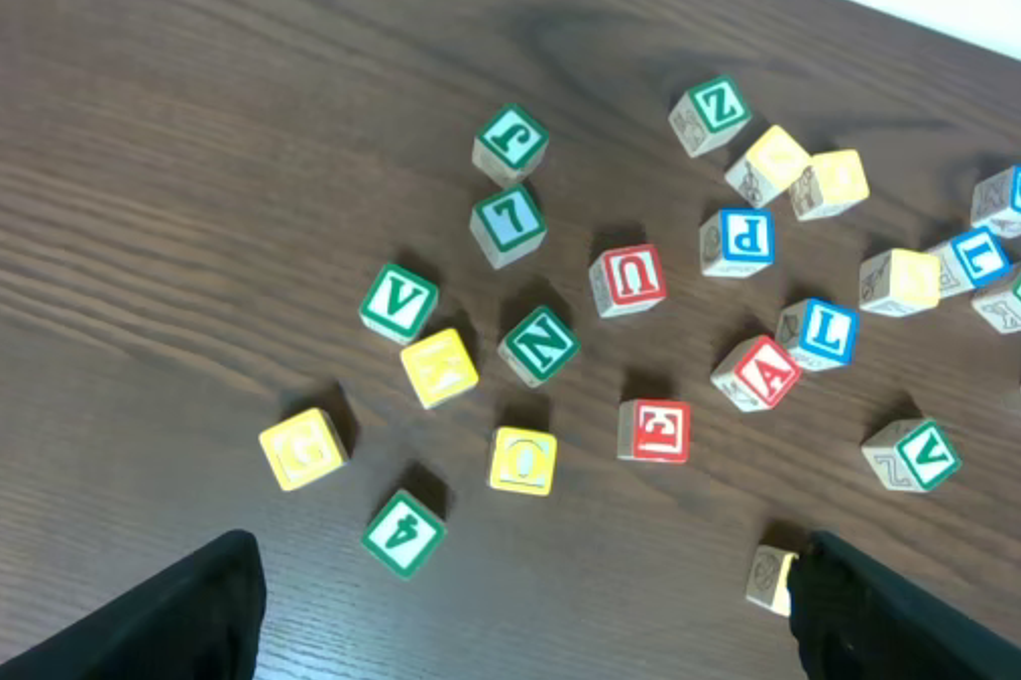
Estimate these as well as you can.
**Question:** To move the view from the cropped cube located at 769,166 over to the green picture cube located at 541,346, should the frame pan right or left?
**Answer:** left

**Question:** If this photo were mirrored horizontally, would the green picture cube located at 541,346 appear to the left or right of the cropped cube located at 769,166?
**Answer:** right

